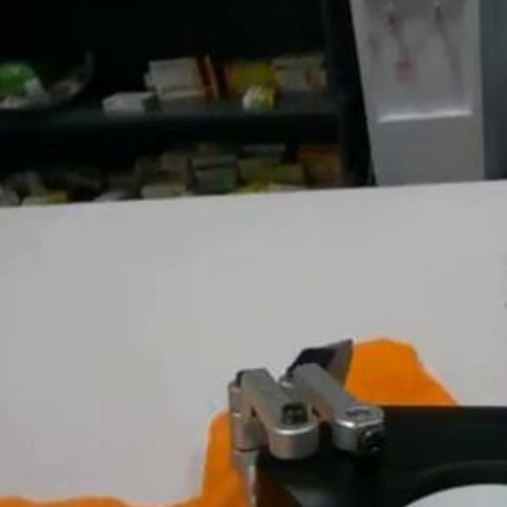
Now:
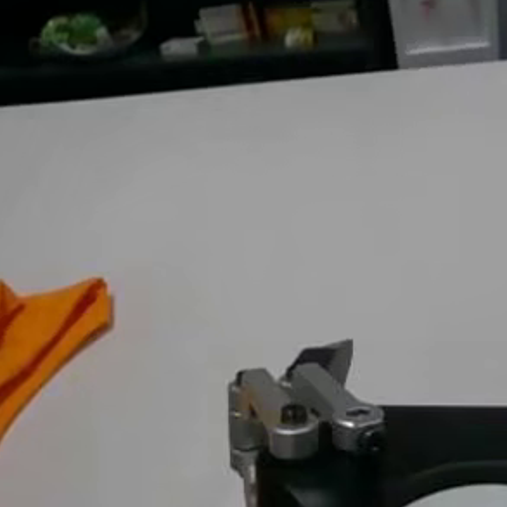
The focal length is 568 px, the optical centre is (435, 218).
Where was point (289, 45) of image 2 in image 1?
[247, 106]
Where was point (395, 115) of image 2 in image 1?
[318, 281]
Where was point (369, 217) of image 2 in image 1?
out of view
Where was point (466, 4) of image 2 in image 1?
[446, 68]
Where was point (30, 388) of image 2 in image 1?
out of view
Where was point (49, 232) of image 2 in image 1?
out of view
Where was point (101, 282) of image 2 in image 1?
out of view
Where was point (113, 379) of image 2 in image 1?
out of view
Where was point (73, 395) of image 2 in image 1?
out of view
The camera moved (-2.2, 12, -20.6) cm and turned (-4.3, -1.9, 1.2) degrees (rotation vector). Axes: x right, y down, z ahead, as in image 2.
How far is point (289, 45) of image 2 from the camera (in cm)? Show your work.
In image 1: (247, 106)
Lens distortion: small
Without the rotation = (247, 106) rotated by (4.3, 1.9, -1.2) degrees = (262, 66)
Parallax in x = 262 - 289 = -27 px
Pixels from centre = 262 - 435 = -173 px
Depth = (focal length * move right - pixels from centre * move ahead) / parallax = (568 * (-2.2) - (-173) * (-20.6)) / (-27) = (-1249.6 - 3563.8) / (-27) = -4813.4 / (-27) = 178.3 cm
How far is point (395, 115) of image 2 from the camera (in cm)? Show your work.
In image 1: (318, 281)
Lens distortion: small
Without the rotation = (318, 281) rotated by (4.3, 1.9, -1.2) degrees = (339, 240)
Parallax in y = 240 - 115 = 125 px
Pixels from centre = 240 - 218 = 22 px
Depth = (focal length * move down - pixels from centre * move ahead) / parallax = (568 * 12 - 22 * (-20.6)) / 125 = (6816 - (-453.2)) / 125 = 7269.2 / 125 = 58.2 cm
